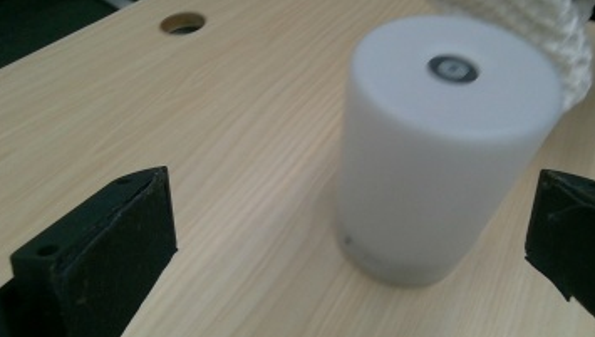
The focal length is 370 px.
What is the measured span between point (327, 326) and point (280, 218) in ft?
0.236

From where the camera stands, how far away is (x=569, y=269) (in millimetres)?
70

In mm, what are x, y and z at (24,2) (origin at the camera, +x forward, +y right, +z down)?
(1756, -1284, -782)

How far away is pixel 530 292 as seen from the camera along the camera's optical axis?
0.200 meters

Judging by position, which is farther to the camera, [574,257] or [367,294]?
[367,294]

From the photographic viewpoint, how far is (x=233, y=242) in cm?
22.9

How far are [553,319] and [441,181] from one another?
12.8cm

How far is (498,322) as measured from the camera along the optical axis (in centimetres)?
19.1

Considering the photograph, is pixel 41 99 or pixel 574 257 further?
pixel 41 99

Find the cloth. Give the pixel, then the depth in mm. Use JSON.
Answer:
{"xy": [515, 2], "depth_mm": 207}

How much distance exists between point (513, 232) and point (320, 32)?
263 millimetres

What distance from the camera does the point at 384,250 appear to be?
18.4cm

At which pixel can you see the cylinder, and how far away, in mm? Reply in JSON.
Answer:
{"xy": [439, 153], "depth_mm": 124}

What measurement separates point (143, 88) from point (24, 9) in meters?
1.904

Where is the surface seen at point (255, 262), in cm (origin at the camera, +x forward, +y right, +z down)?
(21.9, -2.5, 5.6)

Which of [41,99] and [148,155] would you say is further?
[41,99]

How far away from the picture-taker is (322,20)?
1.289 feet

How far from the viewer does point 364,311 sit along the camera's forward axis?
199 millimetres

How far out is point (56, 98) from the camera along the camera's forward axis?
323mm
